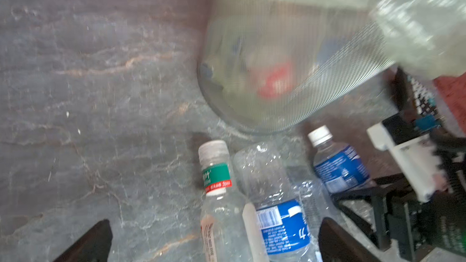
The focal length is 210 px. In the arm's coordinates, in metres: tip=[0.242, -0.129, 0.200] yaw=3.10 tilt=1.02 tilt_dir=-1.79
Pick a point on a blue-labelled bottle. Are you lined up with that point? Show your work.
Blue-labelled bottle: pixel (340, 170)
Going straight down, the gripper lands at: (169, 236)
Offset right in the image ~ 0.229 m
Offset up in the image ~ 0.079 m
Image right, in the arm's axes = (cos(yaw), sin(yaw)) = (cos(3.10), sin(3.10)) = (-0.999, 0.042)
Image up, in the arm's axes = (-sin(yaw), cos(yaw)) = (-0.042, -0.999)
Move = offset right * image right + offset up * image up = 0.229 * (-0.999, 0.042) + 0.079 * (-0.042, -0.999) = (-0.232, -0.069) m
New position = tip + move = (0.242, -0.129) + (-0.232, -0.069) = (0.010, -0.198) m
Distance to move = sqrt((-0.232)**2 + (-0.069)**2) = 0.242 m
Lined up (within 0.02 m)? 0.242 >= 0.02, so no
